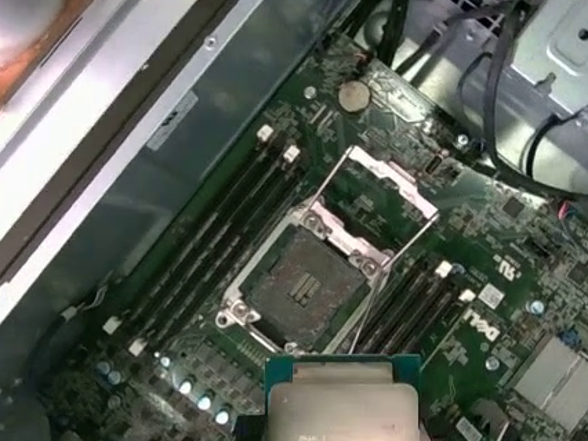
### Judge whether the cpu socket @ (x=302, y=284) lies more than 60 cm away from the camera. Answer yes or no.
no

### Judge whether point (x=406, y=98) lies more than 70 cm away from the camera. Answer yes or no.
no

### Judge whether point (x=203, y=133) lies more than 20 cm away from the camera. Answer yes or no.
yes

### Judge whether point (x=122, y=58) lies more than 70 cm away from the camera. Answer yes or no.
no

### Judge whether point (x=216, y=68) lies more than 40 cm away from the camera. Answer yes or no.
no

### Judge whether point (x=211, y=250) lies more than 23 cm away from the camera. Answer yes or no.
yes

